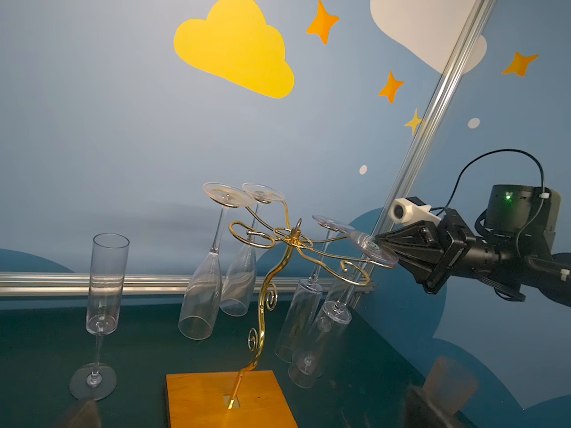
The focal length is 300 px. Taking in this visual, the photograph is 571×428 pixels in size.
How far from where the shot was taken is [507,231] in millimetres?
414

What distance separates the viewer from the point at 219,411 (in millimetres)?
454

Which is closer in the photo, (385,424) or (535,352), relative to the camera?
(385,424)

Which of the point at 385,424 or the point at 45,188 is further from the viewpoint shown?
the point at 385,424

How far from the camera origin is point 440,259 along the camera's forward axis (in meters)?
0.400

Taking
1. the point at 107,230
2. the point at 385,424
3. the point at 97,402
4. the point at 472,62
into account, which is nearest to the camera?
the point at 97,402

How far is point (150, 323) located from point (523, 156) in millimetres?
856

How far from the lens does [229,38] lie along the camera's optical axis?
53.5 centimetres

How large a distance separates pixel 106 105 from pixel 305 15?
15.51 inches

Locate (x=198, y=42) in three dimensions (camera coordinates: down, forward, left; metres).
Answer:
(-0.270, 0.510, 0.152)

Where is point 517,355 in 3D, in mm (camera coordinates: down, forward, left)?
(283, 696, -486)

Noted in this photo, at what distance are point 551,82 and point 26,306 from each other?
1116 millimetres

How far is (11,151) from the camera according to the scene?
1.386 feet

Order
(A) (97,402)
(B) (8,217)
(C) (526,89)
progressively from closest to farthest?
(A) (97,402)
(B) (8,217)
(C) (526,89)

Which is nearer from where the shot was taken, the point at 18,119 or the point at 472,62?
the point at 18,119

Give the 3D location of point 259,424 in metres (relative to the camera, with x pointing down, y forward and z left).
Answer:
(0.312, 0.462, 0.043)

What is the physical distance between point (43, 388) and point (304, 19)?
0.725 meters

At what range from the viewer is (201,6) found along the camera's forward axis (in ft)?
1.615

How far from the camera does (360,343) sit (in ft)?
2.644

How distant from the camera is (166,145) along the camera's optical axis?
0.549 m

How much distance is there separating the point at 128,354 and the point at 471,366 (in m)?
0.763

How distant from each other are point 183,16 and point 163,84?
10.2 cm

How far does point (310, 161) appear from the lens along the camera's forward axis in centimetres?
73.9
